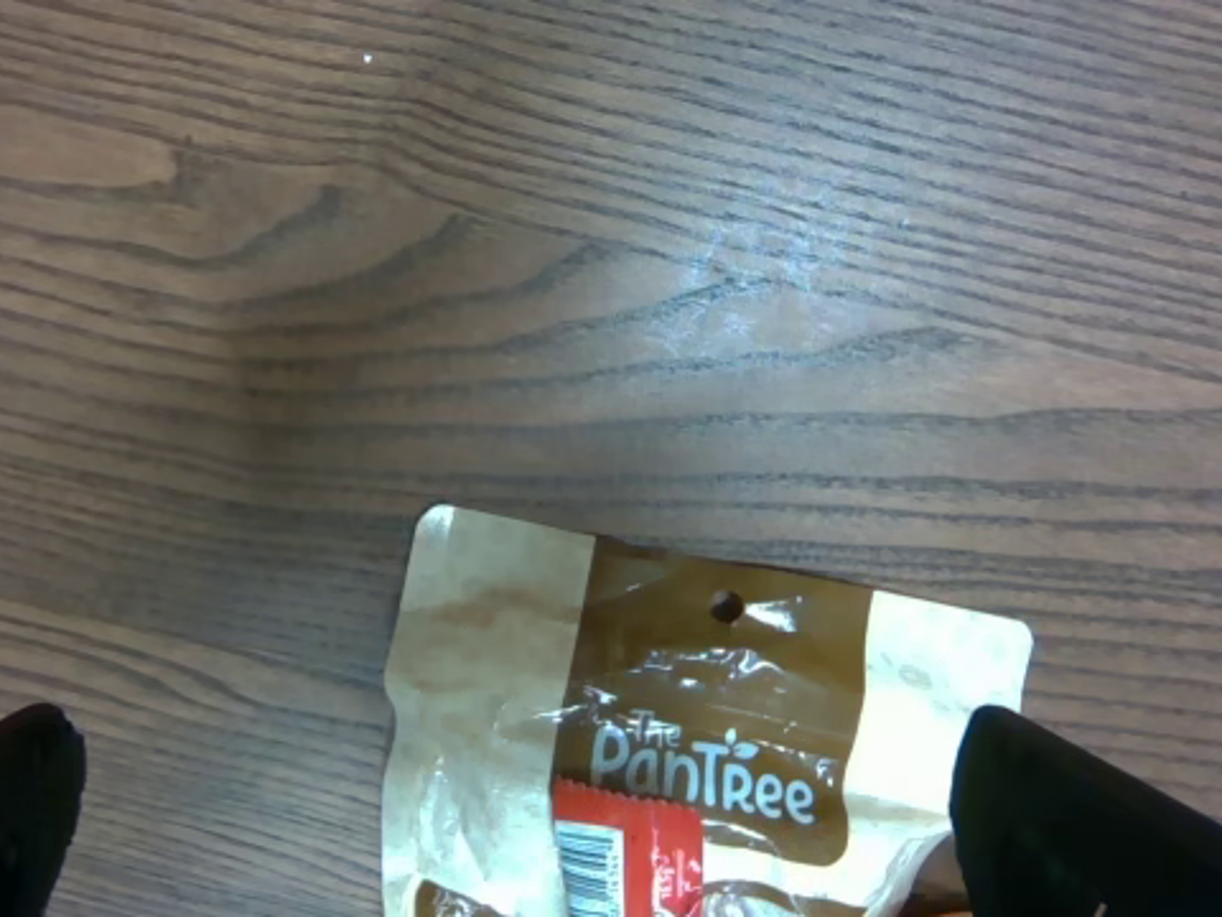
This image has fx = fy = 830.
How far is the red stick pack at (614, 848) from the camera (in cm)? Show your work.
Actual span ≈ 3.2 cm
Endpoints: (558, 848), (701, 848)
Span in the image = 701 − 558 = 143 px
Depth = focal length × actual span / span in the image = 830 × 3.2 / 143 = 18.6 cm
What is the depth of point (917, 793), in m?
0.195
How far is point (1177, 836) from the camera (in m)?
0.065
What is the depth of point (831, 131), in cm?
18.2
